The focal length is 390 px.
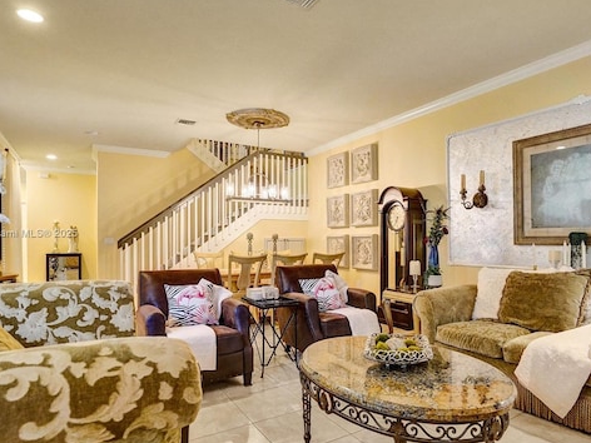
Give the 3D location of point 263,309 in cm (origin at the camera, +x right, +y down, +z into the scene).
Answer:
(-27, 77, 340)

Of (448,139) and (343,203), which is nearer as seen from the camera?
(448,139)

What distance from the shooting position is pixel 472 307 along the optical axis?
328 cm

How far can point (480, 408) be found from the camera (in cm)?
142

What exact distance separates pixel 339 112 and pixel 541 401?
3584mm

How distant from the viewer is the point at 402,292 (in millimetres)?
4135

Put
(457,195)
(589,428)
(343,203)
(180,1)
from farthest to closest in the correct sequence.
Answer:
(343,203)
(457,195)
(180,1)
(589,428)

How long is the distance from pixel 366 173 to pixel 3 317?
4338 mm

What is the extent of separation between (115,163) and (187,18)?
4515 mm

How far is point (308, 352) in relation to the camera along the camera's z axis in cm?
219

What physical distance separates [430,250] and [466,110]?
5.04ft

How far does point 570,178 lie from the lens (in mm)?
3223

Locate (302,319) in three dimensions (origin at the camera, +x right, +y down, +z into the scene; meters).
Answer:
(0.07, 0.89, 3.51)

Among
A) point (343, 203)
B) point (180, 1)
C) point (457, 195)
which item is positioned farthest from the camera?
point (343, 203)

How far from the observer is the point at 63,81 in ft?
13.0

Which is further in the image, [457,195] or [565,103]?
[457,195]

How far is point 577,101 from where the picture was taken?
3180 mm

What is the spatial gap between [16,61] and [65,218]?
5.52 metres

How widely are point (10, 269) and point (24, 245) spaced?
1.89m

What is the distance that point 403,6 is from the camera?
8.68ft

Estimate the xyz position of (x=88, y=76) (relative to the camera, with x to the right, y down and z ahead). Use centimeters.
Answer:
(-193, -134, 384)

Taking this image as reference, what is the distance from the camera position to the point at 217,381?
3.03 metres

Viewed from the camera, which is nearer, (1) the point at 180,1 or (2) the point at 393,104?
(1) the point at 180,1
